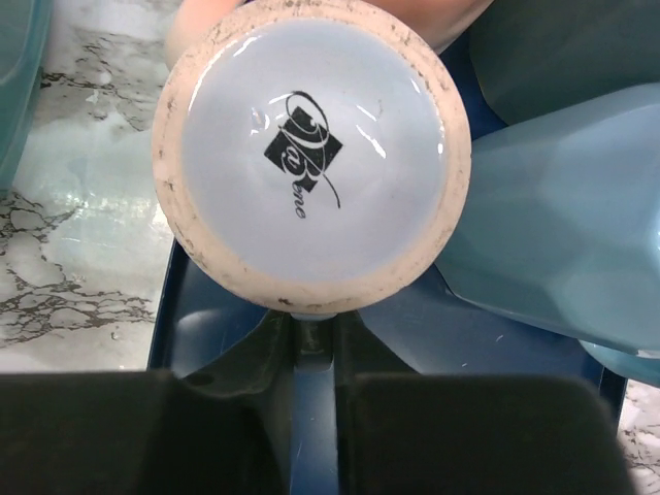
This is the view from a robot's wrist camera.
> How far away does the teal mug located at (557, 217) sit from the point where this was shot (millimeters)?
102 millimeters
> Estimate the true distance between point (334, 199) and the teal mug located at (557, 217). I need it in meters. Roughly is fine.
0.06 meters
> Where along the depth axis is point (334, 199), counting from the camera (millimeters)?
85 millimeters
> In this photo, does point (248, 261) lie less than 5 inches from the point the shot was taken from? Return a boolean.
True
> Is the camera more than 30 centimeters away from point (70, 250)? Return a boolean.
False
